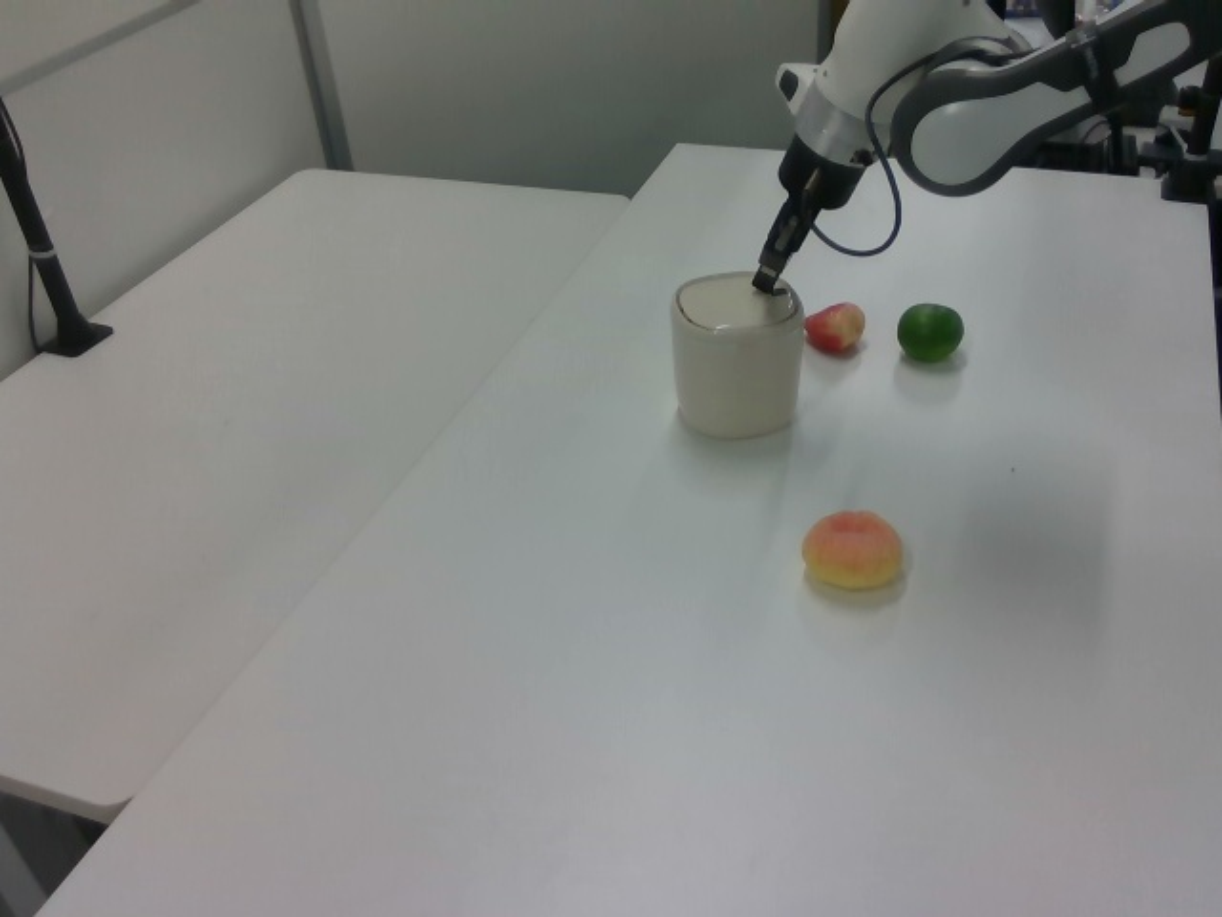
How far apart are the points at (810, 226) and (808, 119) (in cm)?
11.5
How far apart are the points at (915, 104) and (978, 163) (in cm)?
6.9
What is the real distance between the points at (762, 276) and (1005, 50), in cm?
32.6
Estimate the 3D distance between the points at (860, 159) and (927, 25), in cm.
13.3
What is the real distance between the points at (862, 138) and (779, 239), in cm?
12.4
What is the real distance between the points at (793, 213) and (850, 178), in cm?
6.3
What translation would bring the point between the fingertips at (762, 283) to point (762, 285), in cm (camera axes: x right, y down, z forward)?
-0.2, 0.4, -1.5
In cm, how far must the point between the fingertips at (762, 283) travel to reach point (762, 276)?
2.4
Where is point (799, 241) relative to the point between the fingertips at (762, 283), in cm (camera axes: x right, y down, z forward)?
2.7, -3.1, -6.8
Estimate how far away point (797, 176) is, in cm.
108.8
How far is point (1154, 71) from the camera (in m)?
0.85
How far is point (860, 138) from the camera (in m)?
1.03
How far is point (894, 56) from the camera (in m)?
0.97
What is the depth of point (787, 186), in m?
1.10
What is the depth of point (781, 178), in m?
1.10
